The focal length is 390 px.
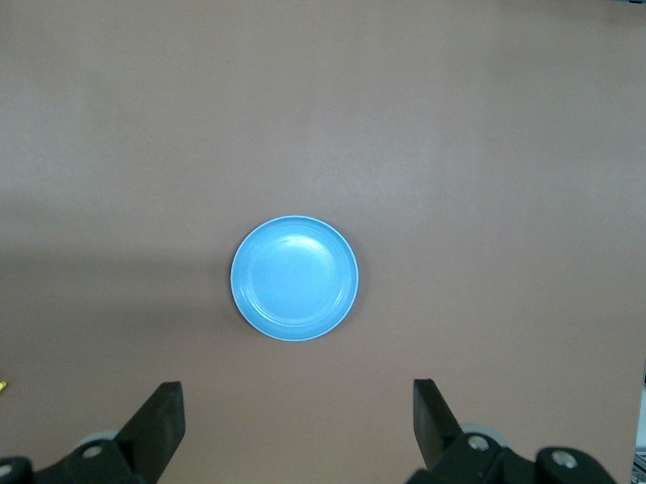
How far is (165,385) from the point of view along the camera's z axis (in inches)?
5.65

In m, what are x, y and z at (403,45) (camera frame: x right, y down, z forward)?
(0.124, -0.314, 0.616)

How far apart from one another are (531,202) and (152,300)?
640 mm

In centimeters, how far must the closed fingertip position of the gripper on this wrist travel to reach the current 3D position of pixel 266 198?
48.0

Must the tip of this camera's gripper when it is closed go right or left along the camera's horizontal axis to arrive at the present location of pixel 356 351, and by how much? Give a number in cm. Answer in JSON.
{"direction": "right", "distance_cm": 6.3}

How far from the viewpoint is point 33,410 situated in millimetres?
614

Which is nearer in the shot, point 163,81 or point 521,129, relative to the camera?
point 163,81

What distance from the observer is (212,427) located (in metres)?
0.637

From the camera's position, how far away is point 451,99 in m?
0.628

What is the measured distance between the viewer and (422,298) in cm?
64.9

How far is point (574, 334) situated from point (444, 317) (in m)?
0.239

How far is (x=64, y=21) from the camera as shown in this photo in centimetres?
57.6

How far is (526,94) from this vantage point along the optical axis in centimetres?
63.7

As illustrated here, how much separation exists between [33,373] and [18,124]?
1.265ft

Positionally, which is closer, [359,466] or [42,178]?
[42,178]

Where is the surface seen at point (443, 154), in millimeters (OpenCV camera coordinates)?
(193, -145, 634)

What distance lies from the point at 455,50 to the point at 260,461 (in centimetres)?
74.5

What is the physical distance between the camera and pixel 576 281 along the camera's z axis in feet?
2.192

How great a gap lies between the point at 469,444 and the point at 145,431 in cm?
9.4

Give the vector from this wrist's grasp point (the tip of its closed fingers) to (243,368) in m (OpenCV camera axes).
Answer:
(-0.122, 0.144, 0.471)

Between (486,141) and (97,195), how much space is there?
62.3 cm

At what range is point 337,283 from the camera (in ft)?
2.061

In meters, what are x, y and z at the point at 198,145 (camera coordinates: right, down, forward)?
(-0.197, -0.152, 0.604)

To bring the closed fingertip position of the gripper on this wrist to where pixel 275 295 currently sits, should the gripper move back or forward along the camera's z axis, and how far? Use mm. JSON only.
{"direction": "forward", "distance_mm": 461}

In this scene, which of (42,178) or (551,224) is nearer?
(42,178)
